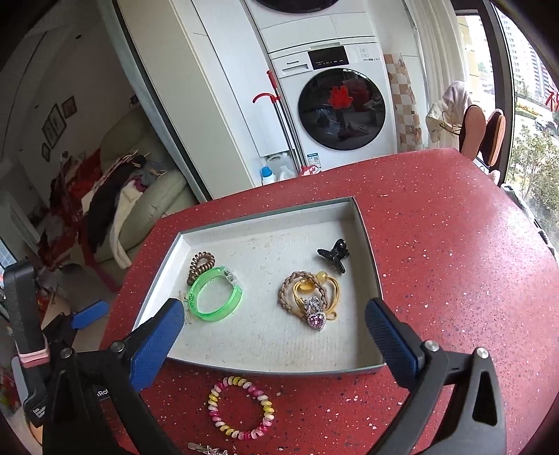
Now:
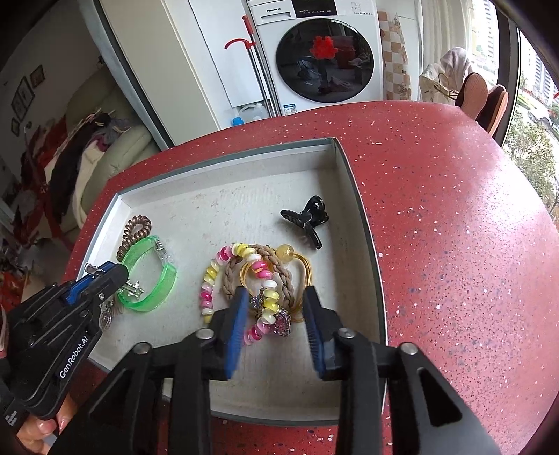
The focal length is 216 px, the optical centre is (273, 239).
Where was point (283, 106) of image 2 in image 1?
[307, 155]
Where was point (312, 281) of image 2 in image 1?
[340, 294]
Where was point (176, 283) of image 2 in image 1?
[242, 300]
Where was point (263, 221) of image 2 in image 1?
[304, 257]
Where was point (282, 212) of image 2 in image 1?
[318, 251]
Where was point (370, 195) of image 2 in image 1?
[377, 236]
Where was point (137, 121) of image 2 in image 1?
[171, 166]
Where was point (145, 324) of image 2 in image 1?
[214, 330]
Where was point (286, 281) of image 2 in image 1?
[323, 293]
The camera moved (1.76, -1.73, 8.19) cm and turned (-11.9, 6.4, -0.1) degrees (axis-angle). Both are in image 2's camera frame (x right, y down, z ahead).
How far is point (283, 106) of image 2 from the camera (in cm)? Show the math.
In image 1: (307, 155)
Lens distortion: too large to triangulate
Estimated depth ≈ 101.0 cm
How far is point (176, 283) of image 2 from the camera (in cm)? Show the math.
In image 1: (242, 300)
Lens distortion: too large to triangulate
Estimated depth ≈ 17.0 cm
